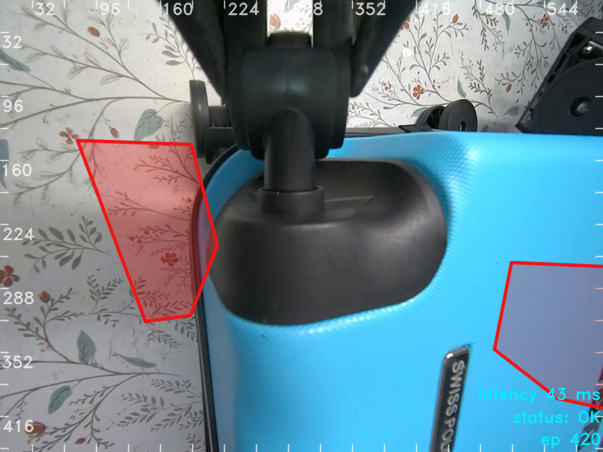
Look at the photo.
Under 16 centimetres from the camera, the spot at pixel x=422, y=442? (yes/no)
yes
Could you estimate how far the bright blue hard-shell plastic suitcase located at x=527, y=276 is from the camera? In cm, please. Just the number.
11.0
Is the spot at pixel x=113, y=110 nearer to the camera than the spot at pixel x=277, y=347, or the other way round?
spot at pixel x=277, y=347
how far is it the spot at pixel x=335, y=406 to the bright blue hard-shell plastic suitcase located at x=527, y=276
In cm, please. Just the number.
9.1
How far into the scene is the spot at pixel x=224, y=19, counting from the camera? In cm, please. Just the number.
7.1
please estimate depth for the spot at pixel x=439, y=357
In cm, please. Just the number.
9.4
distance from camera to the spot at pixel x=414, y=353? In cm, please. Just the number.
8.8
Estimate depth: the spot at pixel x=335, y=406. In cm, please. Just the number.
7.8
